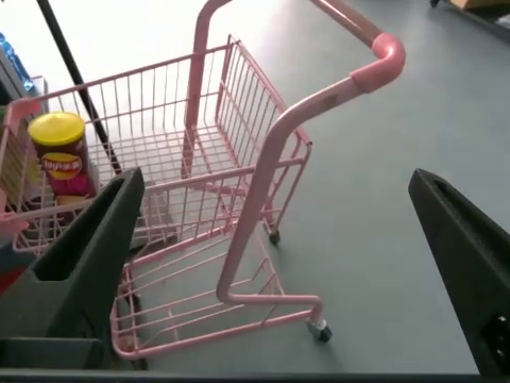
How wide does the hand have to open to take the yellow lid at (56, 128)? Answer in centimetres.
Approx. 7.1 centimetres.
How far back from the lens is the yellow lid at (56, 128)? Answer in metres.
Approx. 0.468 metres.
